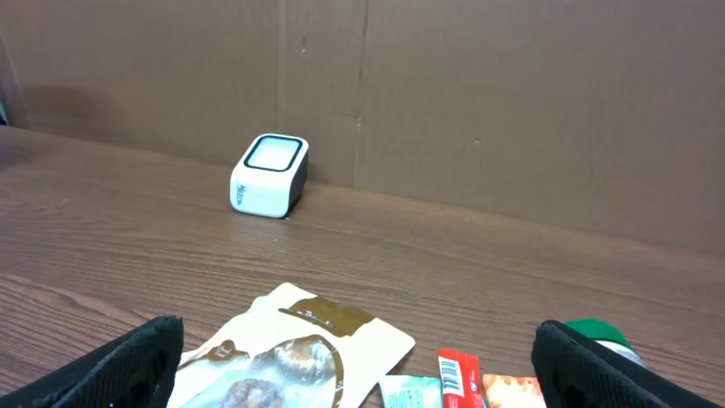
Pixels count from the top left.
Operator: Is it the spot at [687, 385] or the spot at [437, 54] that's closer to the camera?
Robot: The spot at [687, 385].
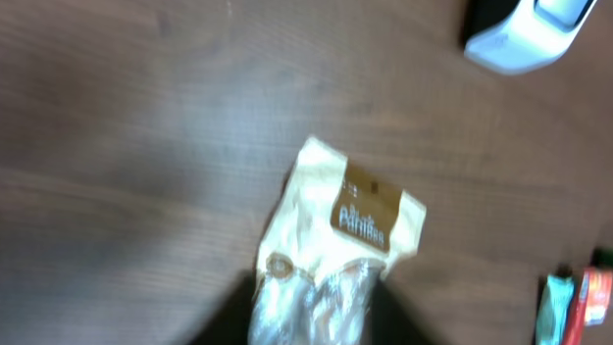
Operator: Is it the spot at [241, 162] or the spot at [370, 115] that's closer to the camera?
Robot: The spot at [241, 162].
